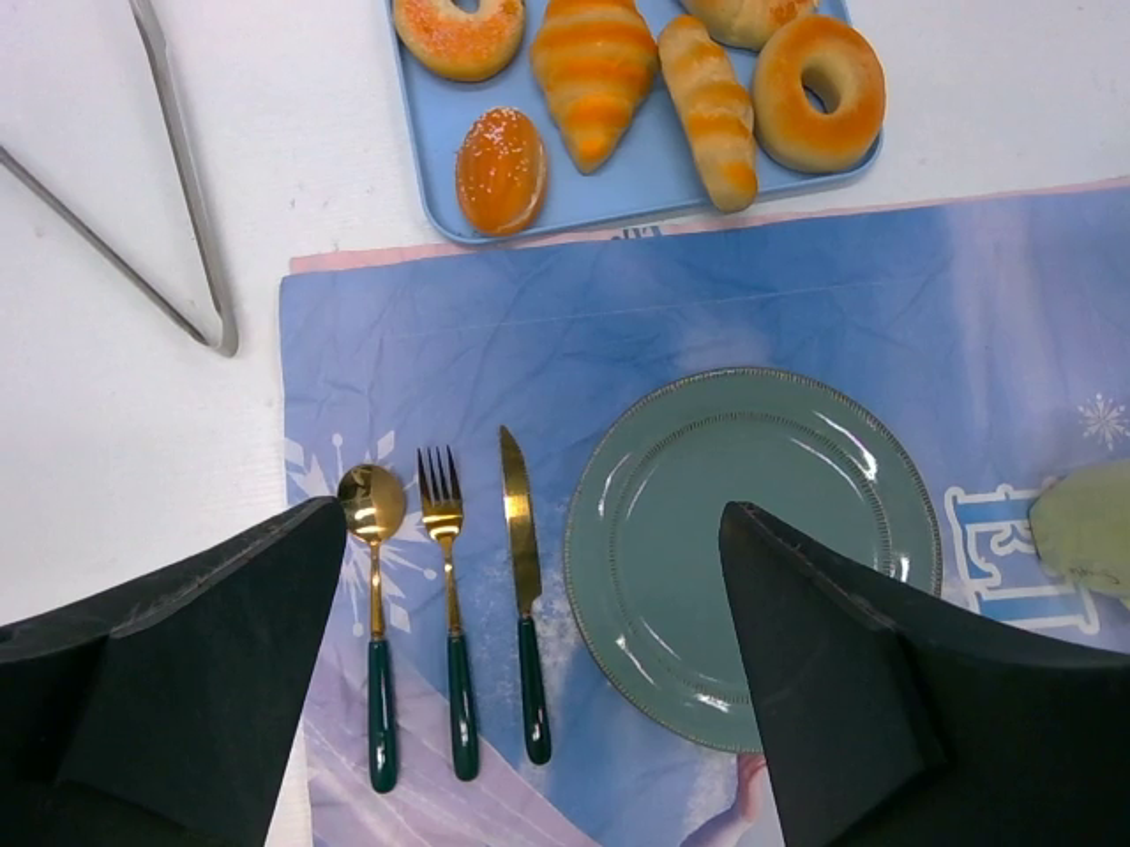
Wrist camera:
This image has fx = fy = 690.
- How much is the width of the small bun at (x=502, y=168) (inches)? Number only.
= 2
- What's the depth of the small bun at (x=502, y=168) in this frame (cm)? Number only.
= 40
